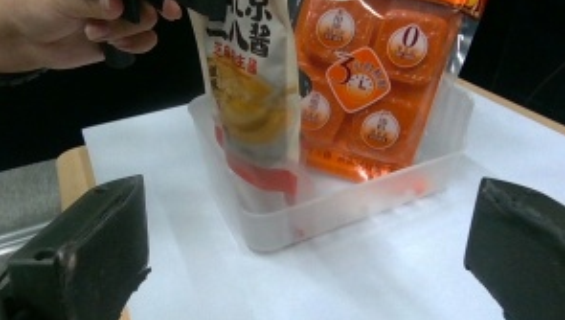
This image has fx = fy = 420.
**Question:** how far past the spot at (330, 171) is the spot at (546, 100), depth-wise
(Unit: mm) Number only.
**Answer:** 1053

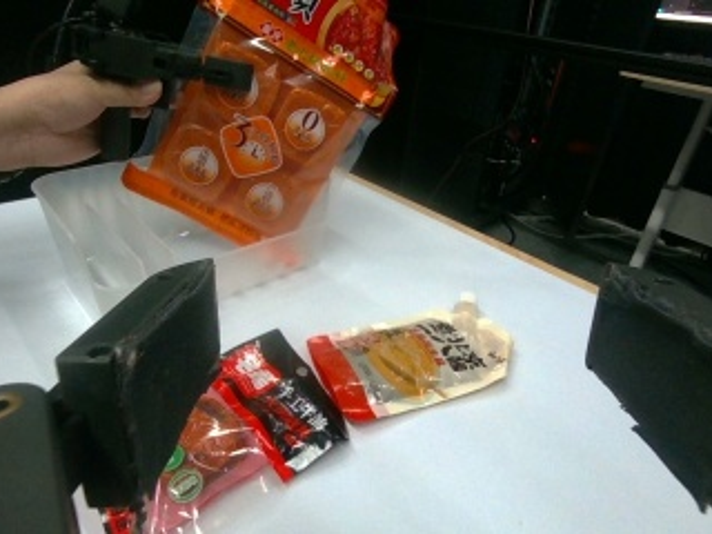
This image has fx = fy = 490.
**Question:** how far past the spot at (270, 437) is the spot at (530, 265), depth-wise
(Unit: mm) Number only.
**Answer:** 240

